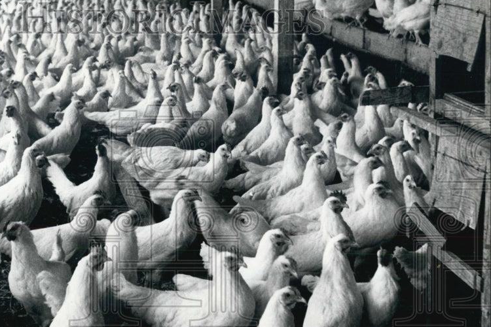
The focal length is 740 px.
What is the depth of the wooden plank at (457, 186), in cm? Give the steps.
Edge pixels: (482, 160), (471, 228)
Real size ≈ 32.3 cm
Size in the image = √((482 - 471)² + (228 - 160)²) = 69 px
Depth = focal length · real size / size in the image = 740 · 32.3 / 69 = 346.4 cm
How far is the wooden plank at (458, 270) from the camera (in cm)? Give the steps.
Edge pixels: (432, 246), (481, 285)
Real size ≈ 28.6 cm
Size in the image = √((481 - 432)² + (285 - 246)²) = 63 px
Depth = focal length · real size / size in the image = 740 · 28.6 / 63 = 335.9 cm
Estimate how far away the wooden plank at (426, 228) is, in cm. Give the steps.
Edge pixels: (409, 205), (442, 247)
Real size ≈ 27.5 cm
Size in the image = √((442 - 409)² + (247 - 205)²) = 53 px
Depth = focal length · real size / size in the image = 740 · 27.5 / 53 = 384.0 cm
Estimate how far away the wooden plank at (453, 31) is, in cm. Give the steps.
Edge pixels: (461, 7), (448, 56)
Real size ≈ 24.2 cm
Size in the image = √((461 - 448)² + (56 - 7)²) = 51 px
Depth = focal length · real size / size in the image = 740 · 24.2 / 51 = 351.1 cm
